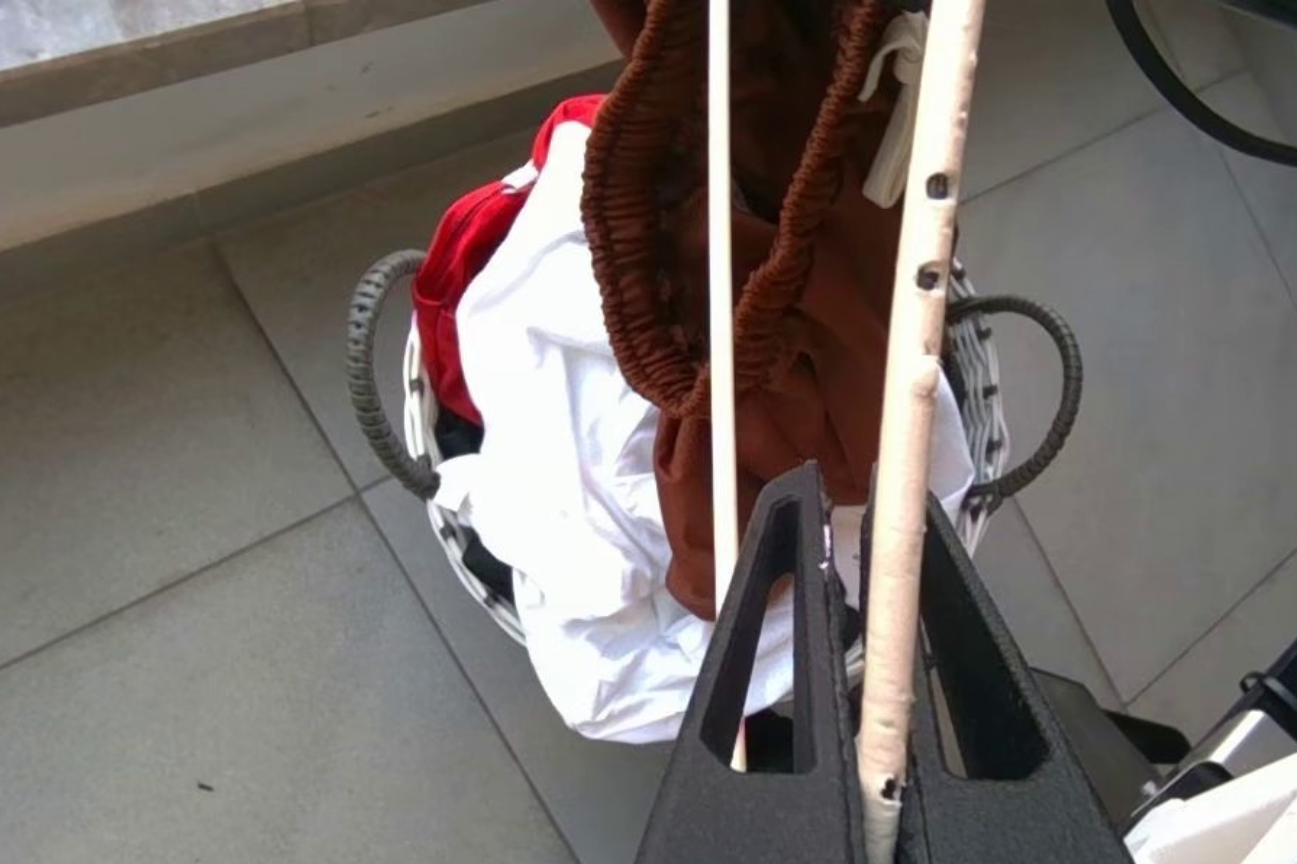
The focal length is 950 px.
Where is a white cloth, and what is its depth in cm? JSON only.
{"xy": [557, 487], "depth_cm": 47.2}
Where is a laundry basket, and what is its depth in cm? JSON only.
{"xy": [987, 466], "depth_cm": 62.5}
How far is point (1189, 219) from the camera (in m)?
1.253
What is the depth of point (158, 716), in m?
0.714
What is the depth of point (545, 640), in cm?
48.8
